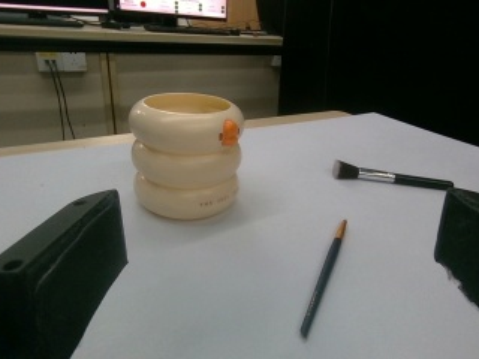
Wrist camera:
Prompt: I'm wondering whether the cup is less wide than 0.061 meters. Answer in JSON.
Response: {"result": false}

